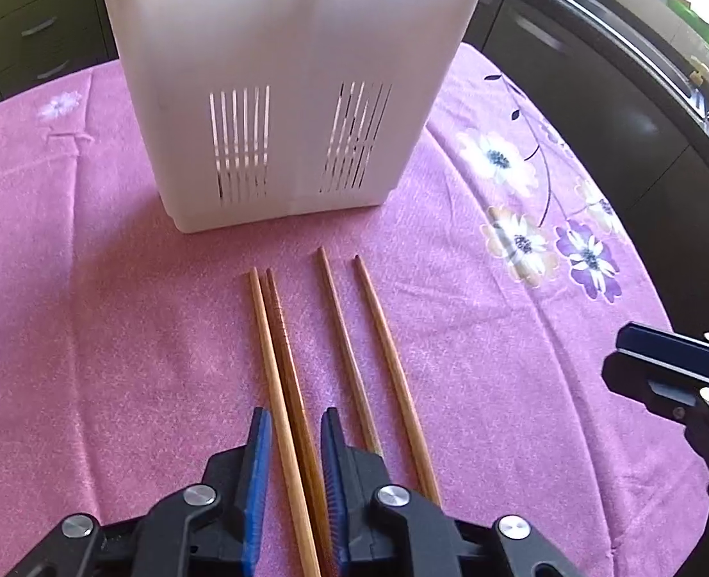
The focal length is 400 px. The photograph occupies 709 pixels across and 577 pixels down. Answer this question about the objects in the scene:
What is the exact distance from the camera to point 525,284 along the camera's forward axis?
0.798 feet

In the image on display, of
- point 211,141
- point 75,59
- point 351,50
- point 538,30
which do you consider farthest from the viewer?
point 75,59

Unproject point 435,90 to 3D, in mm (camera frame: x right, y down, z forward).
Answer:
(40, -92, 165)

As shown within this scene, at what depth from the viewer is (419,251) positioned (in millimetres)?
235

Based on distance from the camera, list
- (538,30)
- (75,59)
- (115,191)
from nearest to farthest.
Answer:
(115,191)
(538,30)
(75,59)

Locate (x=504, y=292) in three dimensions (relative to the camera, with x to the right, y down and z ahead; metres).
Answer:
(0.094, 0.001, 0.235)

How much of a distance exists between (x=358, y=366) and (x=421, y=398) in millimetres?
36

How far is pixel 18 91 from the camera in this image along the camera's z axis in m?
0.98

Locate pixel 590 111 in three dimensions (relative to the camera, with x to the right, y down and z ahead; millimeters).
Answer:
(425, -314, 552)

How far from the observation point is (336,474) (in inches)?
3.36

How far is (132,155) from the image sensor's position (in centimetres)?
22.9

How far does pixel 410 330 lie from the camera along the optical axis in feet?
0.69

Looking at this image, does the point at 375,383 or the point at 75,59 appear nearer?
the point at 375,383

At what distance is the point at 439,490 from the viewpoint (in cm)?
17.2

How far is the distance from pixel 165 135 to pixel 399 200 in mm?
153

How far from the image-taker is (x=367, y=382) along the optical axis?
0.19m

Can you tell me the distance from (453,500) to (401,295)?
4.43 inches

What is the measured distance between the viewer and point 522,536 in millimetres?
63

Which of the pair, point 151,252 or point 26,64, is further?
point 26,64

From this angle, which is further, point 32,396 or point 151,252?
point 151,252

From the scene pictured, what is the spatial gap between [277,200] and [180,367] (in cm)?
10.0

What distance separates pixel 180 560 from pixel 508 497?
18.0 cm

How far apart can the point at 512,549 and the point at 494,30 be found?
804mm
